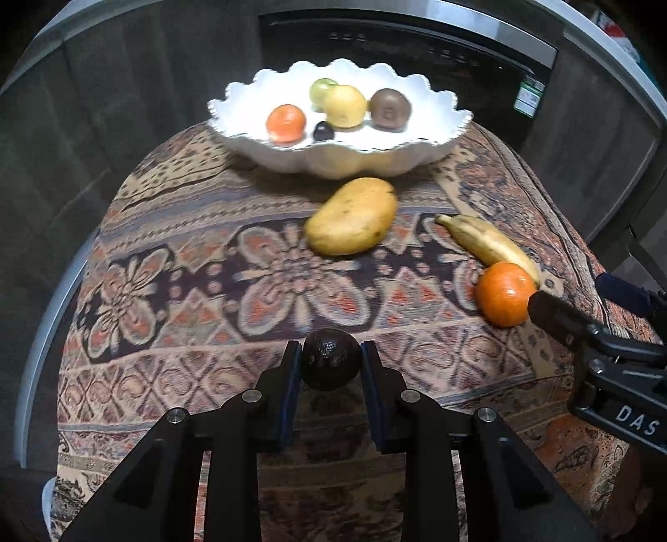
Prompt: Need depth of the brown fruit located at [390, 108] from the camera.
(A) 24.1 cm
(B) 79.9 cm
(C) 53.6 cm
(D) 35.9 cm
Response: A

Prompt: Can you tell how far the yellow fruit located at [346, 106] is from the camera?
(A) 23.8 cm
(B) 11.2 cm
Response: A

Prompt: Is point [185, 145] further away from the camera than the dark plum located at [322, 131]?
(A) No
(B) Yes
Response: B

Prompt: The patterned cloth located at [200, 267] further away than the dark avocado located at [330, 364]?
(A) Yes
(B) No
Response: A

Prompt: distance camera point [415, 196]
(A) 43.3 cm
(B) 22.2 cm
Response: B

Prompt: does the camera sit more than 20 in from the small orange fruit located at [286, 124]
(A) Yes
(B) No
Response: B

